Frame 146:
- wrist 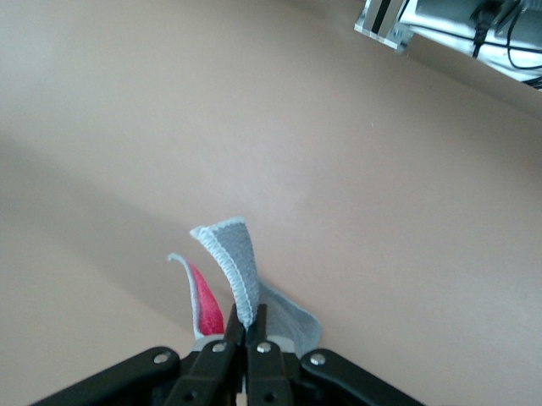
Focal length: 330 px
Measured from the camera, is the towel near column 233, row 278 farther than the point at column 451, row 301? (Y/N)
N
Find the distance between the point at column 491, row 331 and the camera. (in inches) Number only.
16.3
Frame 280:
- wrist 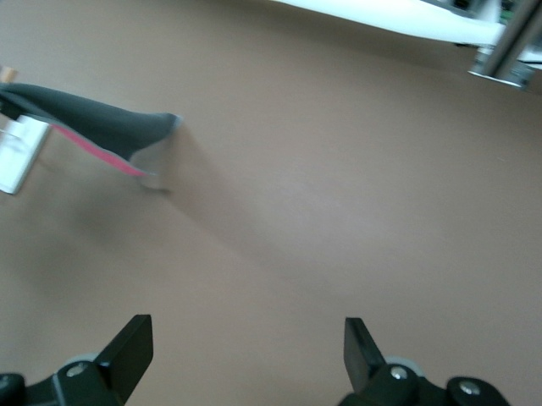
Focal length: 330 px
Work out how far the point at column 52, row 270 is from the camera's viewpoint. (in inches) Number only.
25.8
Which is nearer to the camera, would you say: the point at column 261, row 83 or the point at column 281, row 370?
point at column 281, row 370
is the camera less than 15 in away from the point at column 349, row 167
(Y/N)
N
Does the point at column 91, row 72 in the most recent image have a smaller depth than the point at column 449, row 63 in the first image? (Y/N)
N
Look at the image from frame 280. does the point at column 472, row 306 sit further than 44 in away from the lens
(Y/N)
N
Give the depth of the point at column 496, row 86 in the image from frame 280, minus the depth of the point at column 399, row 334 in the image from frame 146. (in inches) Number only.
3.8
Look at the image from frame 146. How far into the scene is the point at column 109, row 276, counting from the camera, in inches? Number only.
18.1
